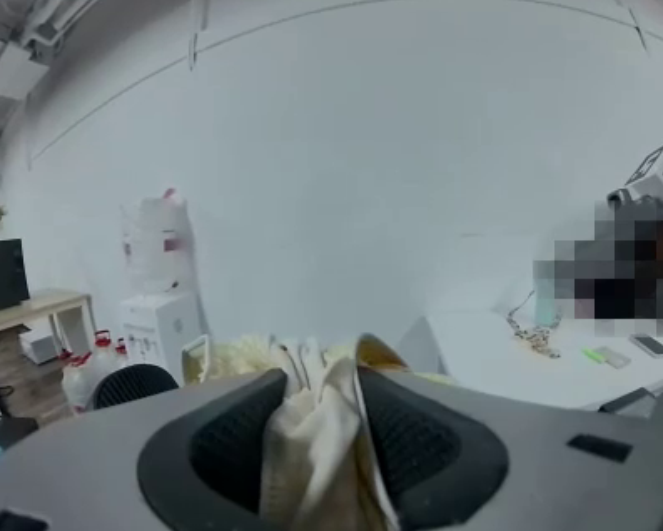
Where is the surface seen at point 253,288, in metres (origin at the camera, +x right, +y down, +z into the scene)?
(-0.363, 0.107, 1.140)

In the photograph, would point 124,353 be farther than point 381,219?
Yes

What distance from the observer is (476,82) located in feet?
2.589

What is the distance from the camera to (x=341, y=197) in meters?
0.986

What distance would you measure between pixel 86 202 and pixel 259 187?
150.0cm

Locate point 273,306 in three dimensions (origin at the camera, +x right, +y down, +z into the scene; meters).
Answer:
(-0.266, 0.189, 1.134)

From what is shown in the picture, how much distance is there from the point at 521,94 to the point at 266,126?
1.092 m

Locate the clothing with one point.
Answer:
(323, 495)

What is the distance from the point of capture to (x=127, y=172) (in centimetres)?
120.5

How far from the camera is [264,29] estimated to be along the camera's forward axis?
906 mm

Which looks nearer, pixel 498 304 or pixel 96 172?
pixel 498 304

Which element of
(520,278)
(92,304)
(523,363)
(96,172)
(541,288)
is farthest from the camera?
(92,304)

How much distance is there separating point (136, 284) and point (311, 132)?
1.048m

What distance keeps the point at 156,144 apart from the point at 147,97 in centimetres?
34.0

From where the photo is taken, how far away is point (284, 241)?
1066 mm

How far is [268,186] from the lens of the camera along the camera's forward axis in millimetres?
1039

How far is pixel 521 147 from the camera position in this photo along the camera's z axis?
2.635ft

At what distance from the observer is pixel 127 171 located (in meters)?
1.203
